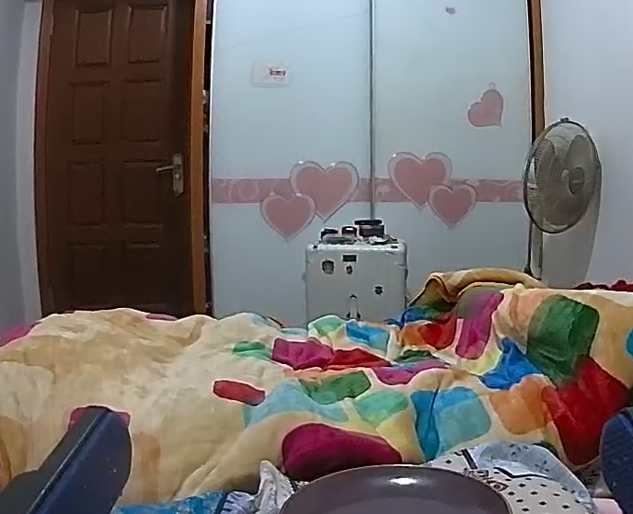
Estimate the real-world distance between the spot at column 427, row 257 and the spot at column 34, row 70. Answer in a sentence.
The straight-line distance between the spot at column 427, row 257 and the spot at column 34, row 70 is 221.8 centimetres.
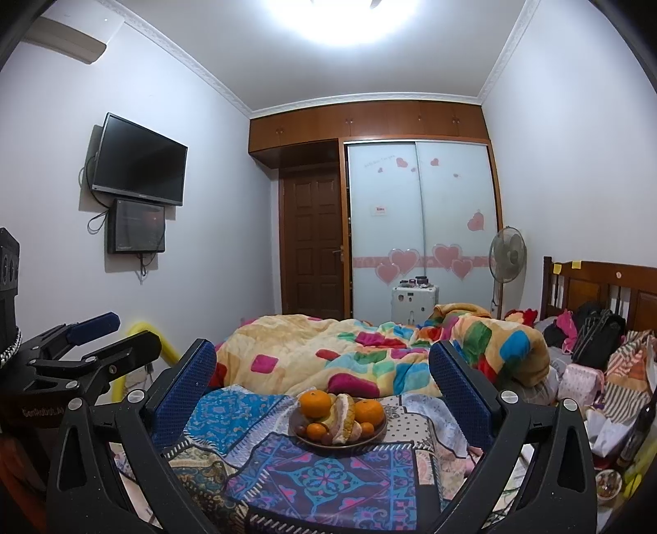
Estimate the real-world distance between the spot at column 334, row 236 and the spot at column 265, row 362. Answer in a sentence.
The straight-line distance between the spot at column 334, row 236 and the spot at column 265, row 362 is 225.7 centimetres.
